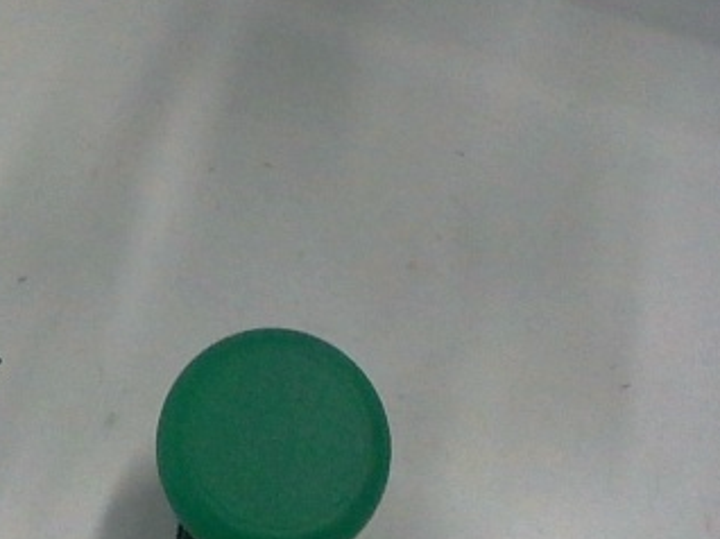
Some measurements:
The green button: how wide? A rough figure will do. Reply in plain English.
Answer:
The width across the green button works out to 4 centimetres.
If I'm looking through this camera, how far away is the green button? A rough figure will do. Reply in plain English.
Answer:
The green button is at a depth of 14 centimetres.
